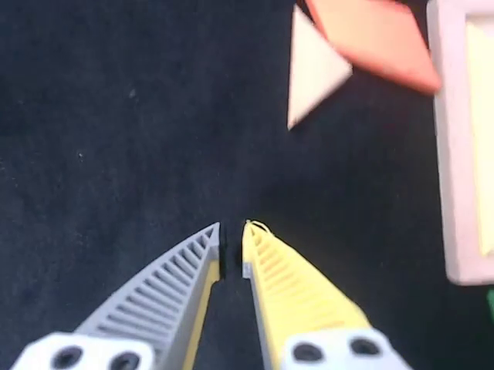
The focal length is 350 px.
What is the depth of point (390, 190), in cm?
14.7
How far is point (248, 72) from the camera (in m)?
0.147
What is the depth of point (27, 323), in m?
0.150
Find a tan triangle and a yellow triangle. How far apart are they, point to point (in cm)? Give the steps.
Tan triangle: pixel (318, 68), depth ≈ 14.4 cm
Yellow triangle: pixel (481, 42), depth ≈ 14.6 cm
Gap across the image ≈ 7.0 cm
Depth gap = 14.6 - 14.4 = 0.2 cm
Straight-line distance = sqrt(gap across the image^2 + depth gap^2) = sqrt(7.0^2 + 0.2^2) = 7.0 cm
